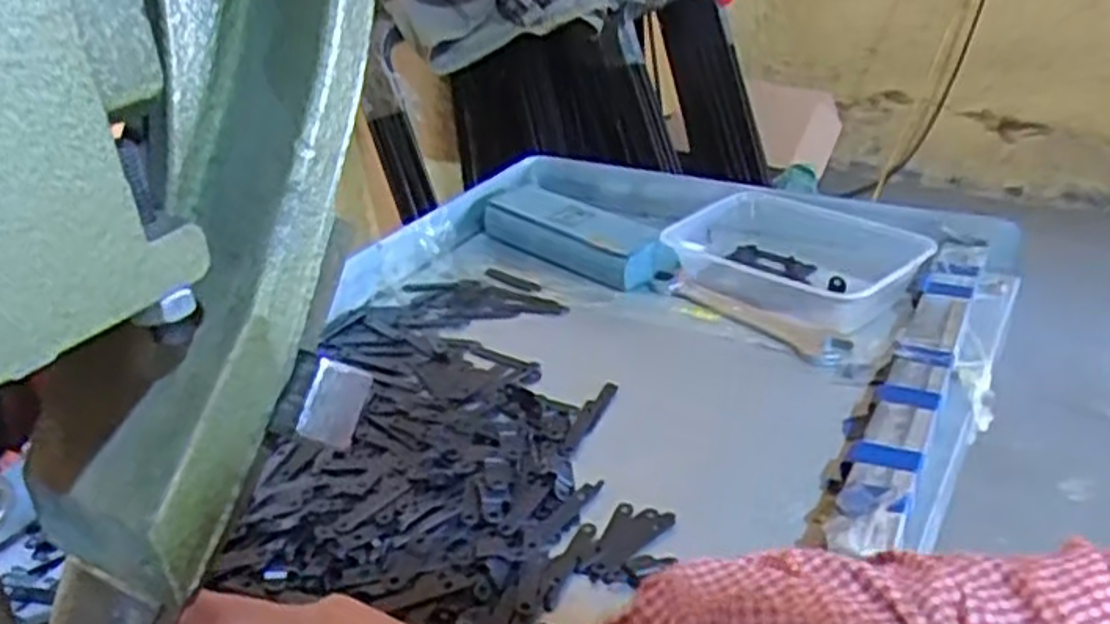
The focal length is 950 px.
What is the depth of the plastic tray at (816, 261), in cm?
66.3
